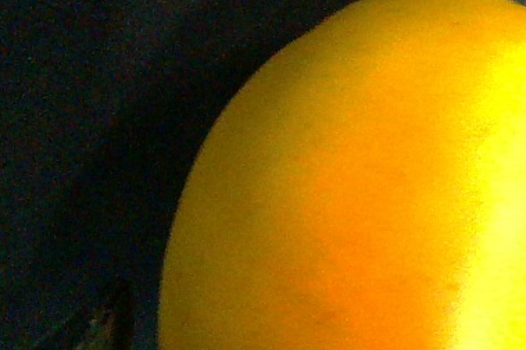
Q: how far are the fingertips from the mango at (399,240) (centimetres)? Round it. 4 cm
